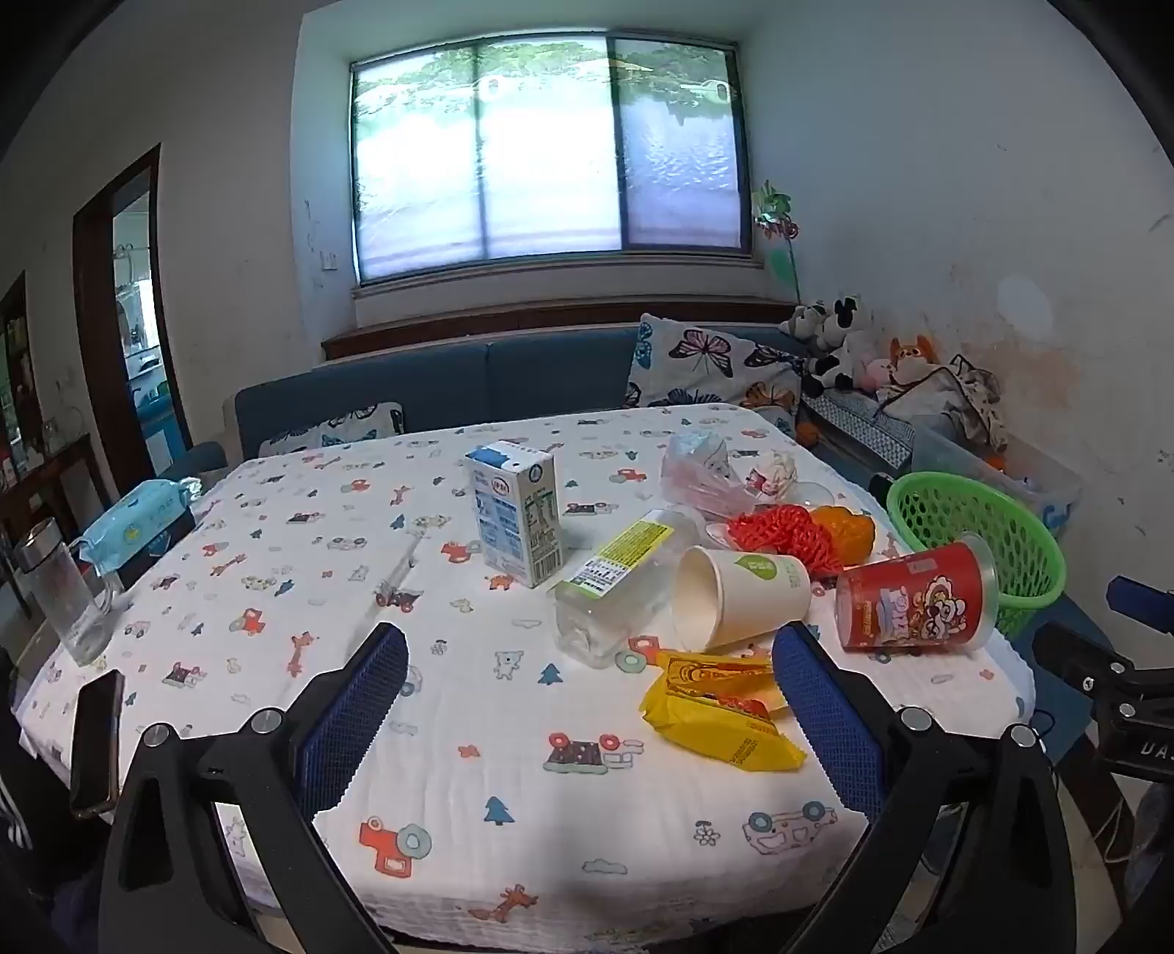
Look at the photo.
Before I pick it up, is the milk carton wider than 3.5 cm? True or false? True
Longest side of the milk carton — how long? 12.0 cm
Which object lies further away from the lens, the yellow wrapper at pixel (x=698, y=704) or the milk carton? The milk carton
